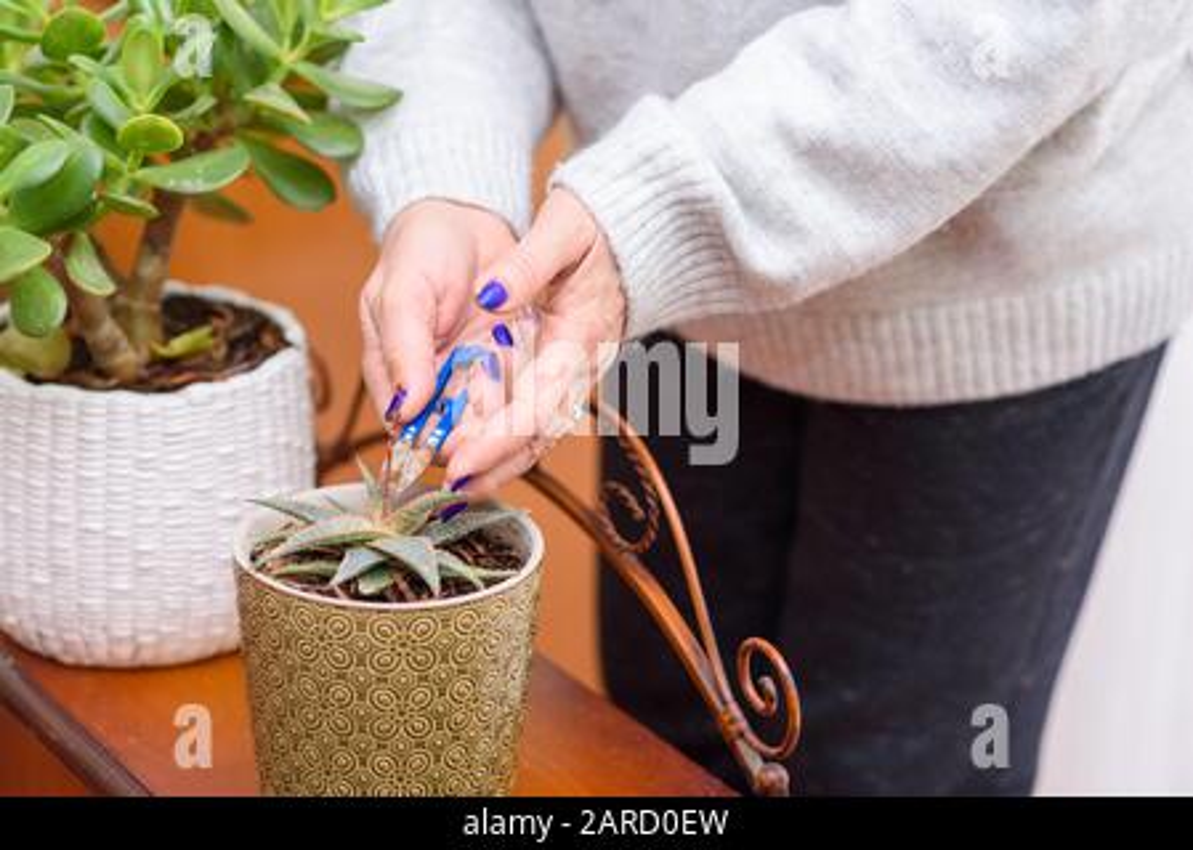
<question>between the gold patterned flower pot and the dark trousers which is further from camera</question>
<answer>The dark trousers.</answer>
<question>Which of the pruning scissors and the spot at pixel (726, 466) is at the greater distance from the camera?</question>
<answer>The spot at pixel (726, 466).</answer>
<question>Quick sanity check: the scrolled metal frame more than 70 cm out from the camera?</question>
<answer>Yes.</answer>
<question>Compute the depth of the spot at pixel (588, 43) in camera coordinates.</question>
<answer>152 cm.</answer>
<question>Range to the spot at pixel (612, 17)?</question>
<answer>149 cm.</answer>
